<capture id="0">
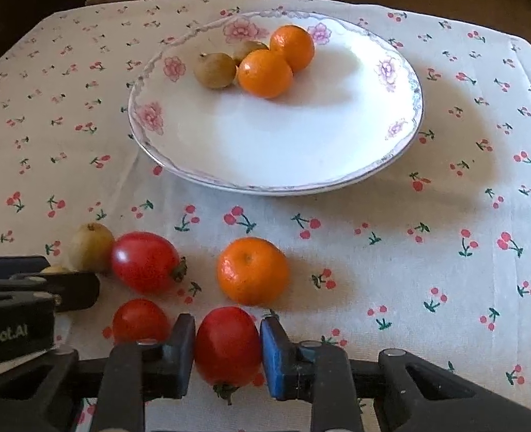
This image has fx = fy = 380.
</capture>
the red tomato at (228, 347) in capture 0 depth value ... 12.1 cm
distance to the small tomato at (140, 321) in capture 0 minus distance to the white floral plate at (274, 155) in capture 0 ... -6.9 cm
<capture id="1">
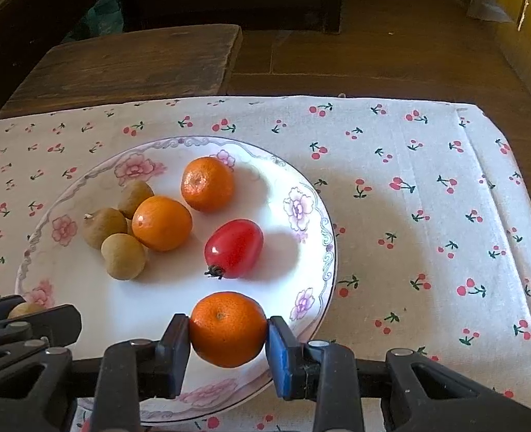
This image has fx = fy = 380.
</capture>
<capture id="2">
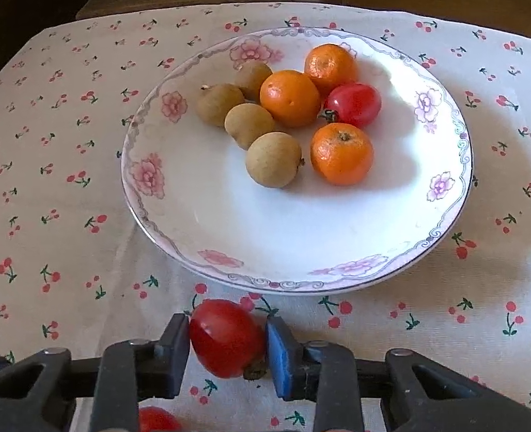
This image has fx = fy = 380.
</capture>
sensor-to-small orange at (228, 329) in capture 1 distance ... 13.3 cm
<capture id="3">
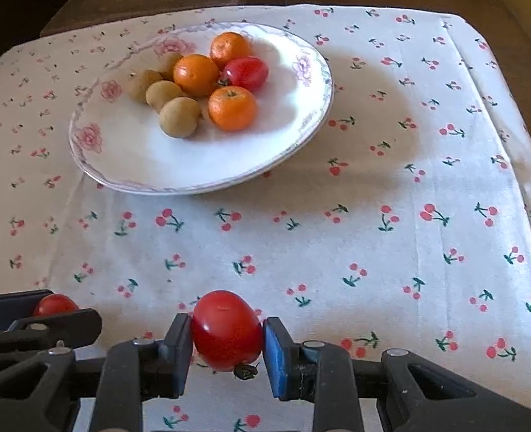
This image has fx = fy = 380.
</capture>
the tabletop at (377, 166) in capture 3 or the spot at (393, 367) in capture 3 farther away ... The tabletop at (377, 166) in capture 3
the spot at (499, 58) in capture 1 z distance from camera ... 84.0 cm
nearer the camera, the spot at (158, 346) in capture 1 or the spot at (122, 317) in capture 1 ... The spot at (158, 346) in capture 1
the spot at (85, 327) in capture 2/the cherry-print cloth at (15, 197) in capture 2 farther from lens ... The cherry-print cloth at (15, 197) in capture 2
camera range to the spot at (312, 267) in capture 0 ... 19.7 cm
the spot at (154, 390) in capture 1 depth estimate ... 8.9 cm
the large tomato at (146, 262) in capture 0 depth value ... 17.7 cm
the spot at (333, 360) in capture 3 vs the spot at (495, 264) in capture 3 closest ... The spot at (333, 360) in capture 3
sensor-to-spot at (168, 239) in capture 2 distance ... 16.8 cm
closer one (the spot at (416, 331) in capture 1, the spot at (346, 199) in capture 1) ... The spot at (416, 331) in capture 1
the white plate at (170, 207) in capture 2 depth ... 19.3 cm
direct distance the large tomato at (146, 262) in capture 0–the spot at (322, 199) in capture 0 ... 10.3 cm
